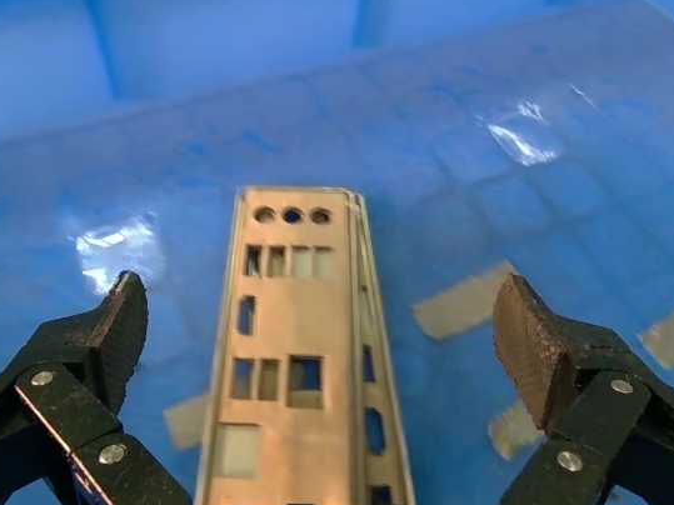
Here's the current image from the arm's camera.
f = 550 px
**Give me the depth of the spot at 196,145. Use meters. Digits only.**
0.232

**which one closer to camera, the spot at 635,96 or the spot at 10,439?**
spot at 10,439

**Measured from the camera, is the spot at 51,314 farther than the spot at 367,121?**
no

